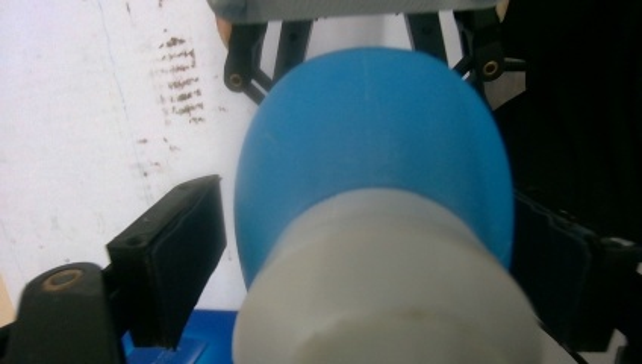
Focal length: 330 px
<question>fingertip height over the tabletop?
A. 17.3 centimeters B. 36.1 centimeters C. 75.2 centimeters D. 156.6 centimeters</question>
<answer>A. 17.3 centimeters</answer>
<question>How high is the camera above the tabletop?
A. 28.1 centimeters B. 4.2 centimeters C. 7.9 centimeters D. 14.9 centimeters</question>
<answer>A. 28.1 centimeters</answer>
